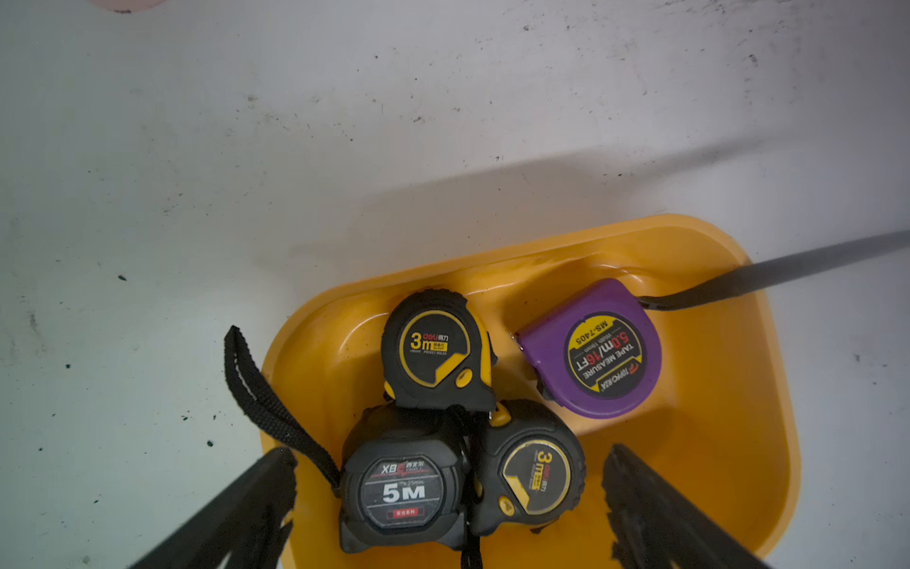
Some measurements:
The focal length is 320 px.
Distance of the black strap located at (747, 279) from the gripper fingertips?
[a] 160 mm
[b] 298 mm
[a] 160 mm
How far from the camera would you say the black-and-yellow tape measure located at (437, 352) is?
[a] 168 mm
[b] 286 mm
[a] 168 mm
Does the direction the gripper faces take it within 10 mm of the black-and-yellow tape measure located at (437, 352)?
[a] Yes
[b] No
[b] No
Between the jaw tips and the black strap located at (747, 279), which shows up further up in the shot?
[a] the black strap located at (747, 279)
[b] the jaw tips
[a] the black strap located at (747, 279)
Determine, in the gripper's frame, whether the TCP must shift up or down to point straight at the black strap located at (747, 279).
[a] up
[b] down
[a] up
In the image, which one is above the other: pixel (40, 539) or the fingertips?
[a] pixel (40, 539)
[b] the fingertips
[b] the fingertips
